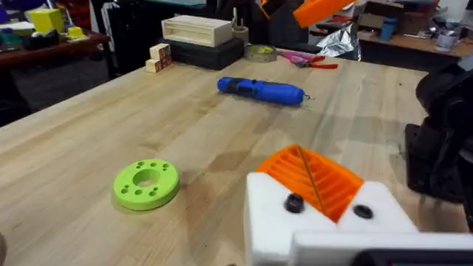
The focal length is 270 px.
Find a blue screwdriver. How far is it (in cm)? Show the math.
Position in the image: (260, 91)
Edges: (216, 84), (304, 97)
Size in the image = sqrt((304 - 216)**2 + (97 - 84)**2) = 89 px
Actual size ~ 20.9 cm
Distance = focal length * actual size / size in the image = 270 * 20.9 / 89 = 63.4 cm
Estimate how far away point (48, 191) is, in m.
0.381
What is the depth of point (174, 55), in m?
0.832
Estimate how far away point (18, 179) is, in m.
0.400
